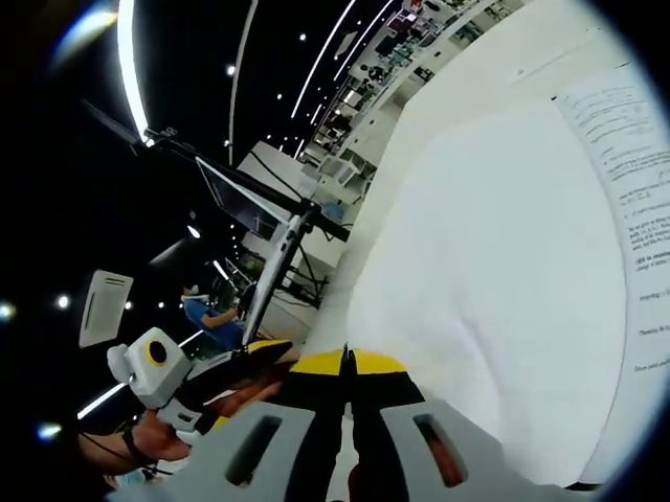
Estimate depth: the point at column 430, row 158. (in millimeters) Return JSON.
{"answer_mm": 335}
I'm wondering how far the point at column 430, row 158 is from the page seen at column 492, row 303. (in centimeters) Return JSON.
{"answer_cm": 30}
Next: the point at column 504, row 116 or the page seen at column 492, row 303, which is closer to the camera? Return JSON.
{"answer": "page seen at column 492, row 303"}
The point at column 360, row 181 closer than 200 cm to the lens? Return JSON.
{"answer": false}
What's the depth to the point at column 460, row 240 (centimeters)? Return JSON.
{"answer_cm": 19}
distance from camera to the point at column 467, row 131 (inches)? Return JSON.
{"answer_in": 10}
